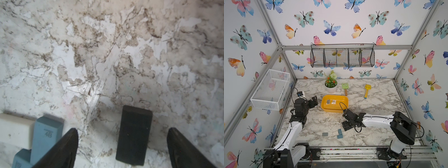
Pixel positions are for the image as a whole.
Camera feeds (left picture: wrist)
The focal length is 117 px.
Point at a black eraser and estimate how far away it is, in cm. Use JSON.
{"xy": [134, 132], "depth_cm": 9.7}
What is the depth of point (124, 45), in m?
0.10
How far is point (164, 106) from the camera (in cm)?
10.0
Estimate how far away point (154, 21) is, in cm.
9.5
